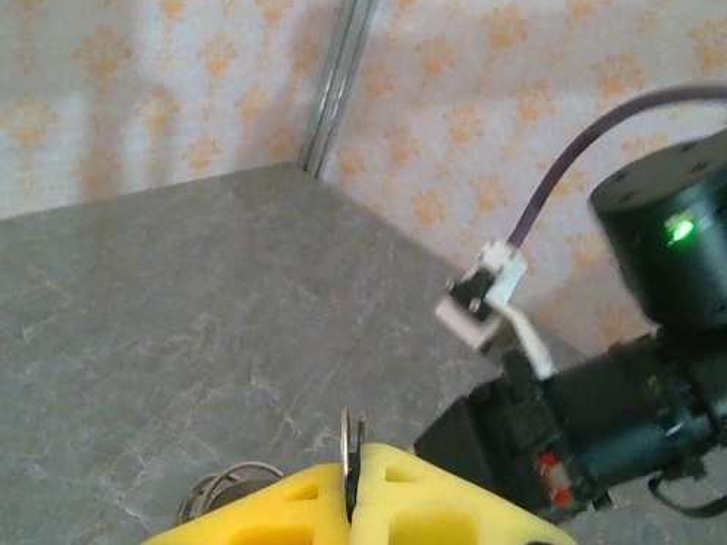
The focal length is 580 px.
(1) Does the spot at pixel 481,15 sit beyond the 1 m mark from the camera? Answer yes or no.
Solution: No
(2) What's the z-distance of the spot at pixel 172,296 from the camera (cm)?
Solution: About 53.0 cm
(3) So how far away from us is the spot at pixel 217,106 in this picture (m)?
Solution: About 0.690 m
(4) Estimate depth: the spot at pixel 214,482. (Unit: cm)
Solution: About 37.7 cm
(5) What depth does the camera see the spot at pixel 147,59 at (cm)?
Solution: About 58.0 cm
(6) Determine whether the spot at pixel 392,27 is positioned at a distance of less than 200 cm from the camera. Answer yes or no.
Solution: Yes
